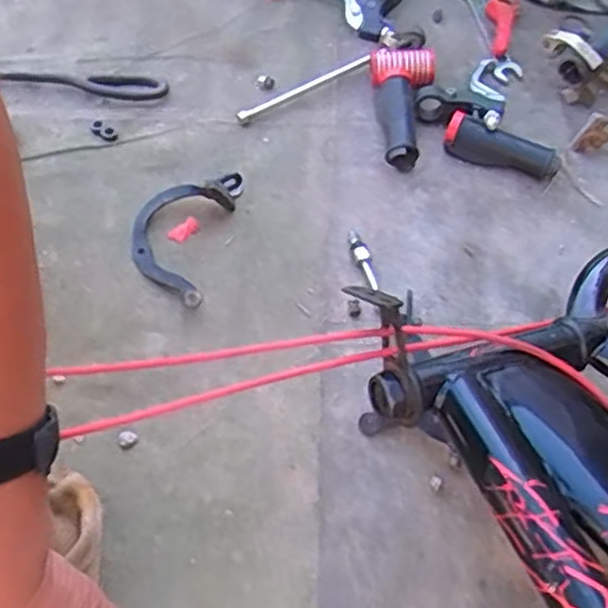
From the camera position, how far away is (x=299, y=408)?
562 millimetres

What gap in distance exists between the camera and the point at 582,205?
0.639m

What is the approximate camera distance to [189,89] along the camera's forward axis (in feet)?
2.404

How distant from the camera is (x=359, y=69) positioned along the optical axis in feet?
2.366

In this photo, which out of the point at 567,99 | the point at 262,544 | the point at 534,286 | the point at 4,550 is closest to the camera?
the point at 4,550

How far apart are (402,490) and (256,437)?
0.112 meters

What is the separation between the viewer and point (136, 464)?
54.0cm

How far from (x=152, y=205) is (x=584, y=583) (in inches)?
17.59

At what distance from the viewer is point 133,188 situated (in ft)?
2.200

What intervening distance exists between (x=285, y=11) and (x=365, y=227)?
0.289 m

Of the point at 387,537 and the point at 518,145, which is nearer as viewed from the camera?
the point at 387,537

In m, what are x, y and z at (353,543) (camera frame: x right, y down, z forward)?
(0.034, 0.164, 0.510)

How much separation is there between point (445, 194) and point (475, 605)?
33.9 cm

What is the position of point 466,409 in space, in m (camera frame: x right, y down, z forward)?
(0.100, 0.065, 0.455)

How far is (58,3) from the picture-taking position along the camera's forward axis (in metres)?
0.822

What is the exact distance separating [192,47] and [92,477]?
1.467 ft

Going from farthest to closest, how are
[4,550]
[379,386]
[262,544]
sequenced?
[262,544] > [379,386] > [4,550]

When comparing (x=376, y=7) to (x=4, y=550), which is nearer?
(x=4, y=550)

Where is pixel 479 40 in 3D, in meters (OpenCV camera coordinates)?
(0.177, -0.267, 0.738)

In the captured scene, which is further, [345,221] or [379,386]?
[345,221]

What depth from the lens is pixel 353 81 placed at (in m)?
0.726

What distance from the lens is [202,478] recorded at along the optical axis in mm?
531

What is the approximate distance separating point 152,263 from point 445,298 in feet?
0.805
